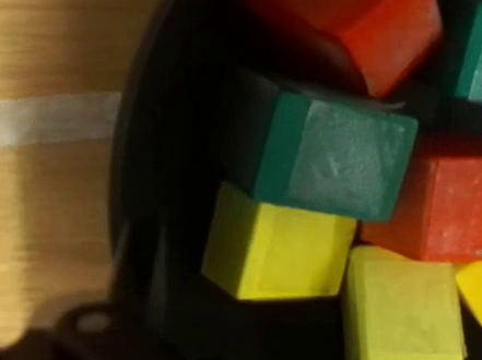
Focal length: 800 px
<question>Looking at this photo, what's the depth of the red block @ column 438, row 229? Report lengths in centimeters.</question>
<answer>20.1</answer>
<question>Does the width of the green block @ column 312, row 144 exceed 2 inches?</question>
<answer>No</answer>
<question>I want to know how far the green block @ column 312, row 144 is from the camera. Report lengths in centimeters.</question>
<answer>18.4</answer>
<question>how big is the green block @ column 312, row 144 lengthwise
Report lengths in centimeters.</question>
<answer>4.5</answer>
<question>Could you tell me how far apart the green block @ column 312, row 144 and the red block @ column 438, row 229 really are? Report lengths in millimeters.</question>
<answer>43</answer>
